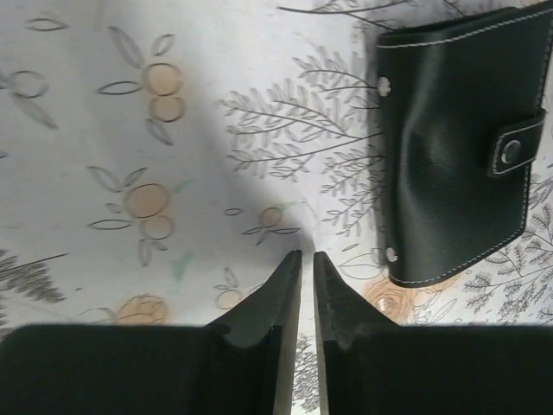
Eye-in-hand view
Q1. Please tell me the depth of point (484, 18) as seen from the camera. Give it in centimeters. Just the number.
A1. 12.0

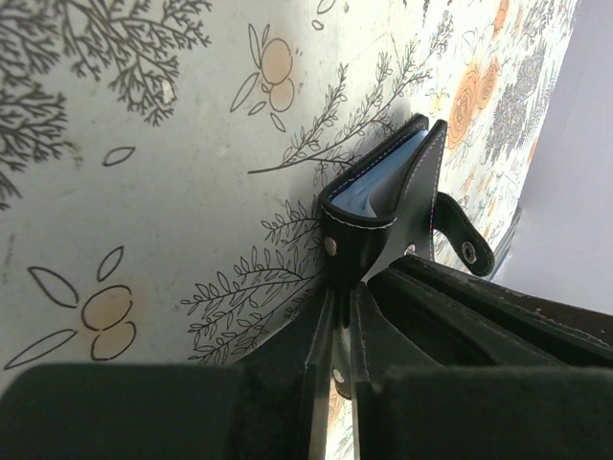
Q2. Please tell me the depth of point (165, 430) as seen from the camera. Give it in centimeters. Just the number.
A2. 3.1

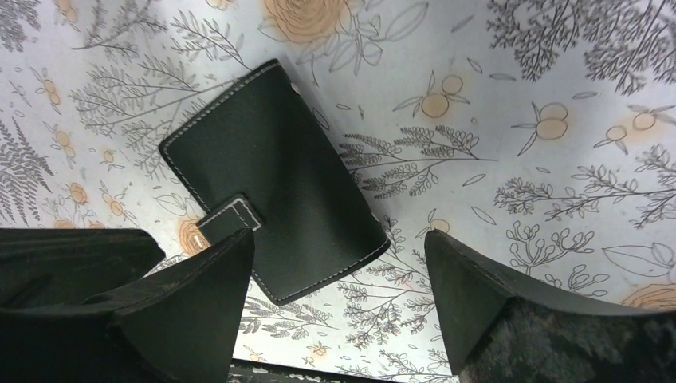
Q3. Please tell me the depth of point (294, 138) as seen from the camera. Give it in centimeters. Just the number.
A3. 15.9

